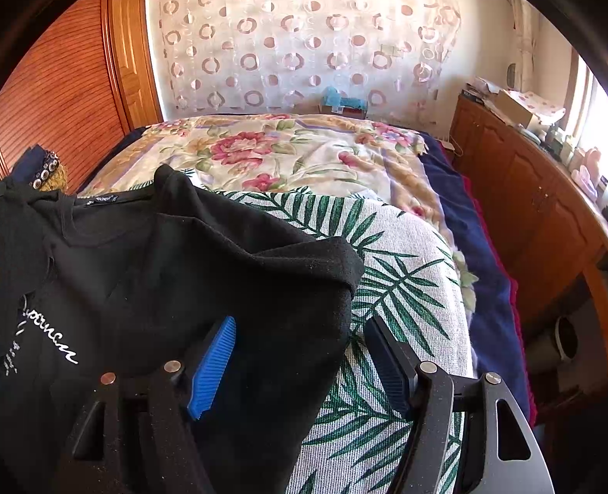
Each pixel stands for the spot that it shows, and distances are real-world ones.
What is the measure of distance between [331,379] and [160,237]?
137 mm

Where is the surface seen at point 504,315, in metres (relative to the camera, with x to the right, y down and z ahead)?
(0.454, 0.142, 0.394)

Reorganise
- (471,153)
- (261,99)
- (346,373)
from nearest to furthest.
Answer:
(346,373), (471,153), (261,99)

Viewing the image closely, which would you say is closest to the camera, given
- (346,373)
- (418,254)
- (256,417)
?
(256,417)

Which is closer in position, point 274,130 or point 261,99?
point 274,130

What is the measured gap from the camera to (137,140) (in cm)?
83.1

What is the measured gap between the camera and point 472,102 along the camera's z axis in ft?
3.63

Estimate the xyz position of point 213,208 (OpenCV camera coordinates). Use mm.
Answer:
(-66, -29, 169)

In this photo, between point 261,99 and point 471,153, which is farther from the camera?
point 261,99

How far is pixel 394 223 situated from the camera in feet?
0.65

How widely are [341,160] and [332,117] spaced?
383 millimetres

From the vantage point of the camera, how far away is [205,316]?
0.12m

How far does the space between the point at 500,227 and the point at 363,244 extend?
4.179 ft

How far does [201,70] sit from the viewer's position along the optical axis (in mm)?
1343

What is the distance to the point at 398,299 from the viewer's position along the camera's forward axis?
0.15 metres

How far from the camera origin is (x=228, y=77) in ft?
4.58

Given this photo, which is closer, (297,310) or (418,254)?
(297,310)

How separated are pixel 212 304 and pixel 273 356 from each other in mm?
45

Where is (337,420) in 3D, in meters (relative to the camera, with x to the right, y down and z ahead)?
(0.017, 0.083, 0.096)

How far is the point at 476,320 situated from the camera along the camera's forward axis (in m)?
0.40

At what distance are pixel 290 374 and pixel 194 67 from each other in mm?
2036

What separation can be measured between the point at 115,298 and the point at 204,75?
75.84 inches

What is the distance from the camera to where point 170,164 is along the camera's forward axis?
2.362ft
